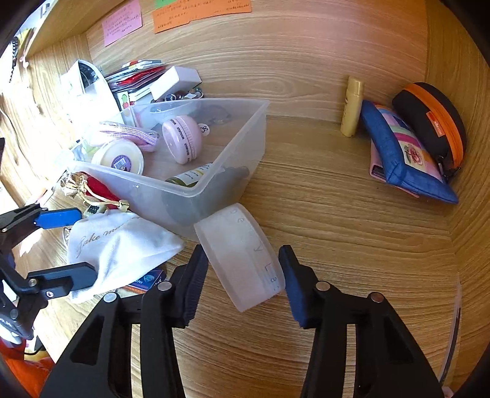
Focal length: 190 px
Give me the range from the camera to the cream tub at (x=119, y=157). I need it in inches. 7.4 in
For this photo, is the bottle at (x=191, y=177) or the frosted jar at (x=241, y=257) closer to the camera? the frosted jar
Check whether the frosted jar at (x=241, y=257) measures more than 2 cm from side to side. yes
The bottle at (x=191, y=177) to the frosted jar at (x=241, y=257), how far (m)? 0.082 m
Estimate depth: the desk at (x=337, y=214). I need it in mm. 170 mm
